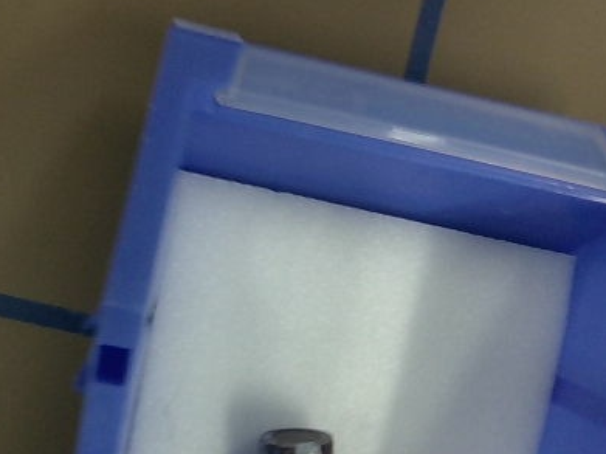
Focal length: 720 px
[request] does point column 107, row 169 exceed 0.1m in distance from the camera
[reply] yes
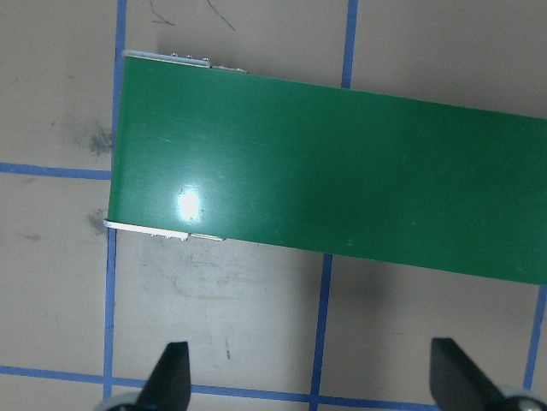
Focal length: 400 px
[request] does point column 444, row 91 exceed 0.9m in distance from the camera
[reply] no
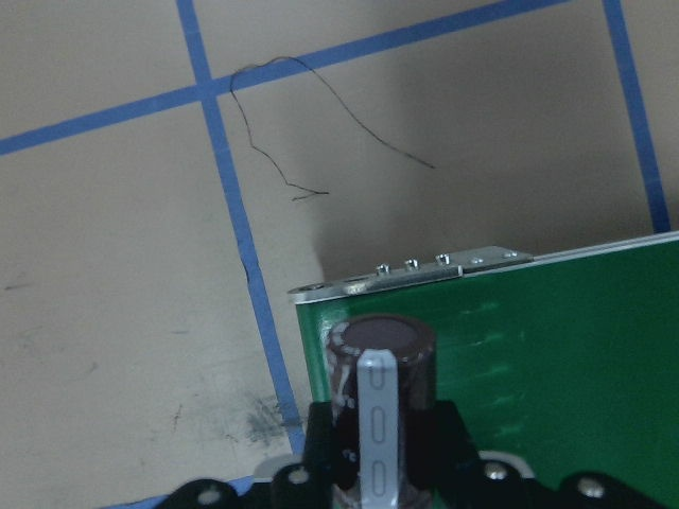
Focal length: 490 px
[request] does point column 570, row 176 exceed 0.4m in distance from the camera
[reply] no
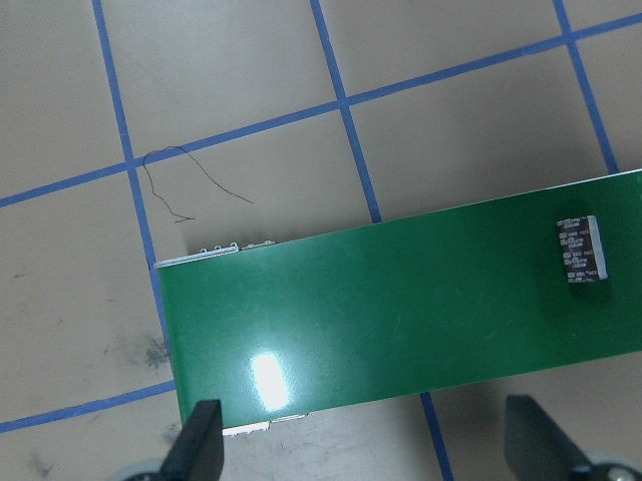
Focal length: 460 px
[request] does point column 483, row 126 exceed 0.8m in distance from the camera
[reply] no
